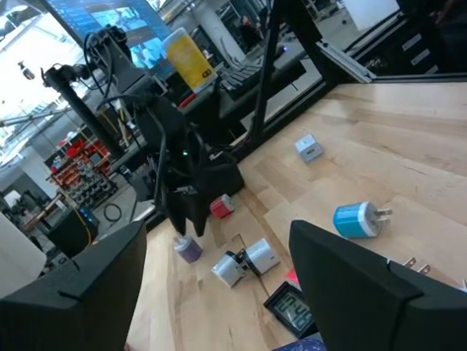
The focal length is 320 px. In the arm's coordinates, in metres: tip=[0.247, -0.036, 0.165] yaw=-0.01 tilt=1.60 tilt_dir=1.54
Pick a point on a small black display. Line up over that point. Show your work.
Small black display: pixel (284, 303)
Spot straight below the gripper: below the image
Offset right in the image ≈ -0.038 m
Offset up in the image ≈ 0.156 m
Image right, in the arm's axes = (cos(yaw), sin(yaw)) = (cos(-0.01), sin(-0.01)) = (1.000, -0.010)
Image up, in the arm's axes = (-sin(yaw), cos(yaw)) = (0.010, 1.000)
Move = offset right × image right + offset up × image up = -0.038 × (1.000, -0.010) + 0.156 × (0.010, 1.000) = (-0.036, 0.156) m
New position = tip + move = (0.247, -0.036) + (-0.036, 0.156) = (0.211, 0.120) m
Length of the move = √((-0.036)² + 0.156²) = 0.160 m
Lined up to begin with (within 0.02 m)? 0.160 ≥ 0.02, so no
